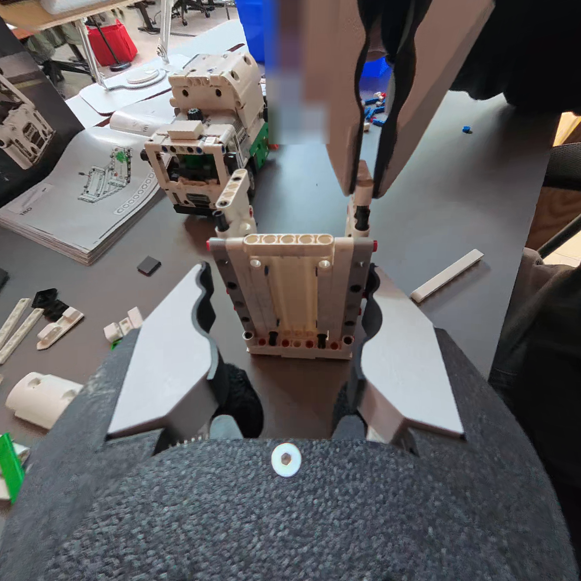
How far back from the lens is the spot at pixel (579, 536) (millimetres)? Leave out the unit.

187

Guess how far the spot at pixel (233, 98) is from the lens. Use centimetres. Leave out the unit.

20.9

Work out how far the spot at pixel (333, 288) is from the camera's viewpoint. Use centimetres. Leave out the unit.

12.0

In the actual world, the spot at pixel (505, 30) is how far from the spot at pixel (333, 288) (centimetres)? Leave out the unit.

31.3

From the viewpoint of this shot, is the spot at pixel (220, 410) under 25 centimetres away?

yes

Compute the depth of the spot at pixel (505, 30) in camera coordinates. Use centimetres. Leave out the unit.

22.4

